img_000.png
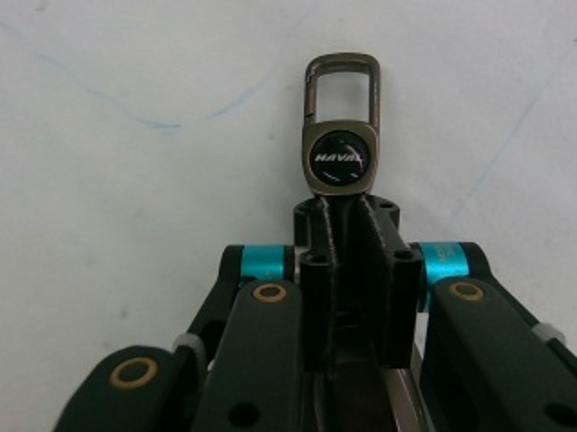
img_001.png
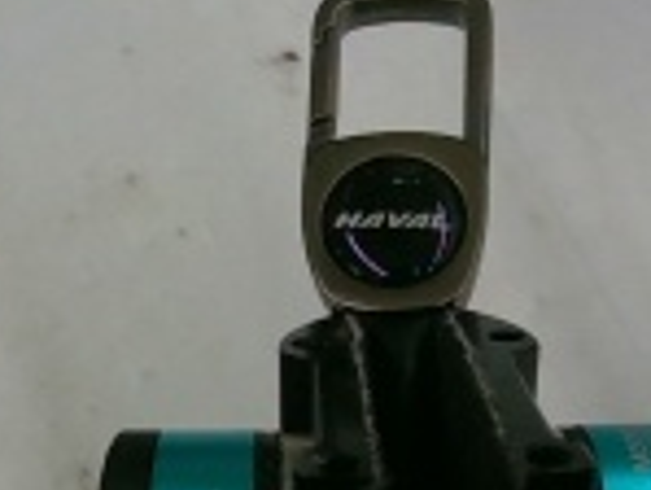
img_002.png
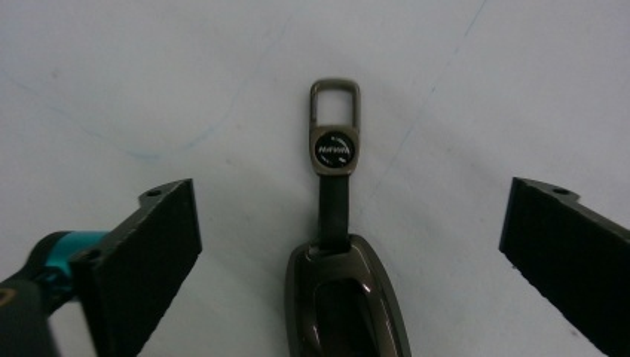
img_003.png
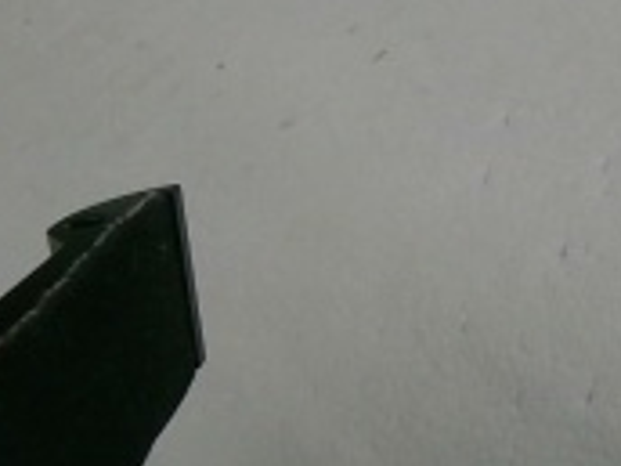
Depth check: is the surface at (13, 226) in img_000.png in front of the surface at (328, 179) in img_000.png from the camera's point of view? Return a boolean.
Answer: False
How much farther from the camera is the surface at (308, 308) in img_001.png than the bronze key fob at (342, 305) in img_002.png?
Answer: 11.0 centimetres
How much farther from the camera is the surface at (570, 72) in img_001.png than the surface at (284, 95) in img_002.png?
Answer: 9.1 centimetres
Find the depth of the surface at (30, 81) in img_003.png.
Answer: Roughly 23.3 centimetres
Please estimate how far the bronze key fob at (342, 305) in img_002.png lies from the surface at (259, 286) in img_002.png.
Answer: Roughly 3.6 centimetres
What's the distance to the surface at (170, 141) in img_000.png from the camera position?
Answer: Roughly 12.7 centimetres
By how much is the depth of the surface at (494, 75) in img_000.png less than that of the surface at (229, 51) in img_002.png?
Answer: 2.7 centimetres
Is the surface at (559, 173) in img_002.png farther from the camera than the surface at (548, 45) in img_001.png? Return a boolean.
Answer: False
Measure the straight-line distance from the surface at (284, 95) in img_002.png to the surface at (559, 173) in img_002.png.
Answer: Roughly 12.2 centimetres
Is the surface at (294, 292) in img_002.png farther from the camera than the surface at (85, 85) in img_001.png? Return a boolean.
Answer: False
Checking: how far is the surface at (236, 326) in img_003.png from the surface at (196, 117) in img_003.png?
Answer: Roughly 6.5 centimetres
